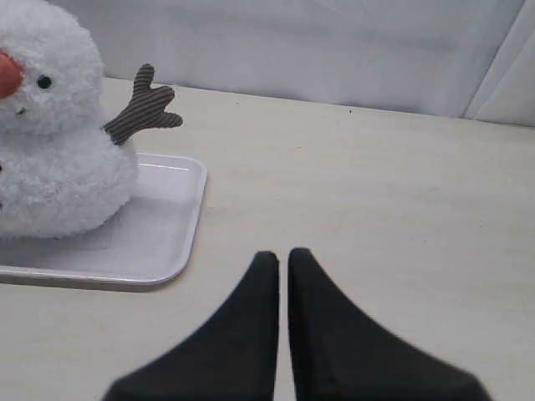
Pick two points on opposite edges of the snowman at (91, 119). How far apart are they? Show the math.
Actual span: about 15.8 cm
Opposite edges: (91, 36), (91, 229)
Apparent span = 229 - 36 = 193 px
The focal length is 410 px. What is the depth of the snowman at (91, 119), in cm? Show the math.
Depth = focal length * actual span / apparent span = 410 * 15.8 / 193 = 33.6 cm
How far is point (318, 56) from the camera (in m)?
0.664
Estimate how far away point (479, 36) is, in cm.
64.1
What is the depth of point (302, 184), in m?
0.498
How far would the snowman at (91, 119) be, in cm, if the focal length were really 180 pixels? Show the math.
Depth = focal length * actual span / apparent span = 180 * 15.8 / 193 = 14.7 cm
